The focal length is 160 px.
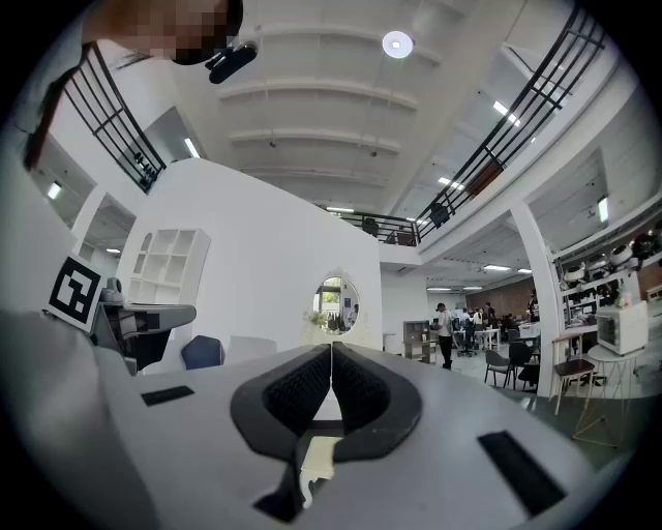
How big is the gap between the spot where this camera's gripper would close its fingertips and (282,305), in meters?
1.412

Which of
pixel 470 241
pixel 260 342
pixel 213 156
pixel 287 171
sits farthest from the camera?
pixel 287 171

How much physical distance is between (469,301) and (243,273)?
7.647 meters

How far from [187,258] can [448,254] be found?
415.3 cm

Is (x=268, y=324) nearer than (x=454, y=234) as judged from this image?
Yes

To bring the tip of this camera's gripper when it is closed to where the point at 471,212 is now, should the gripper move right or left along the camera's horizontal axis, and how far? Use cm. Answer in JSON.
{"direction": "right", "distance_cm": 221.8}

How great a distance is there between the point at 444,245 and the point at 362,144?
3.656 m

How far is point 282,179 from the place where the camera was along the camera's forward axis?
17.012 ft

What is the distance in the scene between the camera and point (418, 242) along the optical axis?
11.862ft

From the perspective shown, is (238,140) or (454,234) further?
(238,140)

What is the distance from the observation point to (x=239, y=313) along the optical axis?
1.344 metres

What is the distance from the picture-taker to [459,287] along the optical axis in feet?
16.378

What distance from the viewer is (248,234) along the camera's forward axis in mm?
1587

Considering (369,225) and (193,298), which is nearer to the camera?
(193,298)

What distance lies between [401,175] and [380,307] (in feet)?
14.972

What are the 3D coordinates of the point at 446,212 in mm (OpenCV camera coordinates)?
(2487, -1203, 2911)

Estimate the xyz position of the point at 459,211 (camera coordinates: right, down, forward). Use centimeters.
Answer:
(219.6, -96.7, 220.3)

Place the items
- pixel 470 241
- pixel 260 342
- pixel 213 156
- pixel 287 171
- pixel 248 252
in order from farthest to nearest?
pixel 287 171
pixel 213 156
pixel 470 241
pixel 248 252
pixel 260 342

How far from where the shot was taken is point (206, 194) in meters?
1.686

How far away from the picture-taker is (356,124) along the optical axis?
3.556 m

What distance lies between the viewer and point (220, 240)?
1535 millimetres

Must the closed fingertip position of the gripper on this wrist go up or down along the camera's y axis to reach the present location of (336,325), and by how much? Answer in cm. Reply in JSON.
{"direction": "down", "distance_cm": 48.7}

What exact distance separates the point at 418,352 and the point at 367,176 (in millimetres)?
5937

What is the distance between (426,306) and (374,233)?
9.669 ft

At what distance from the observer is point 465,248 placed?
119.43 inches

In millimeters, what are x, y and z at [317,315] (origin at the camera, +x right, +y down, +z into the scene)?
(-138, 409, 1301)

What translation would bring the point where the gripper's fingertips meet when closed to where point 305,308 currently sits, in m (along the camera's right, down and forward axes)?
(-0.249, 0.334, 1.308)
